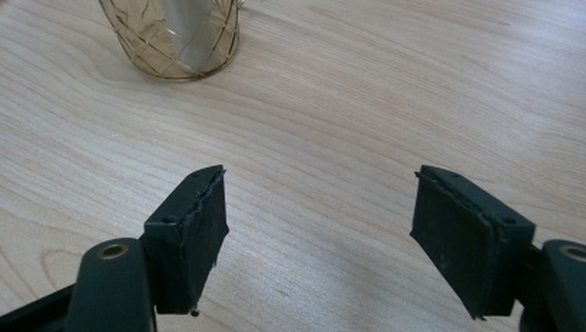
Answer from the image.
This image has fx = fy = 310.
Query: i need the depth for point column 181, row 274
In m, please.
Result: About 0.067 metres from the camera.
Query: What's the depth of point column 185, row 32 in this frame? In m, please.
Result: Point column 185, row 32 sits about 0.163 metres away.
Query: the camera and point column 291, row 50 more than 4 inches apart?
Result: Yes
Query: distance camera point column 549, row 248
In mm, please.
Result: Point column 549, row 248 sits about 63 millimetres away.
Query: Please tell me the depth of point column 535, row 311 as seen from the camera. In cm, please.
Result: Estimated at 6.4 centimetres.
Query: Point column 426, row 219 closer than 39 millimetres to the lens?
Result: No
